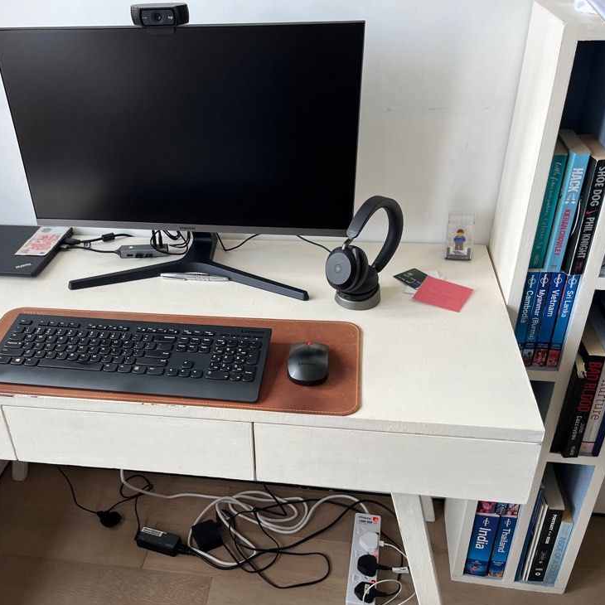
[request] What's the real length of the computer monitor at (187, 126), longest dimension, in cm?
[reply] Roughly 58 cm.
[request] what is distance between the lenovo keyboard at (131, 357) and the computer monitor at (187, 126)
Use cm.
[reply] Roughly 41 cm.
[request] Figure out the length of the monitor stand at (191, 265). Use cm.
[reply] Roughly 44 cm.
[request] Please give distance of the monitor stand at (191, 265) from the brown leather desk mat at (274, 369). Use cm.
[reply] Roughly 33 cm.
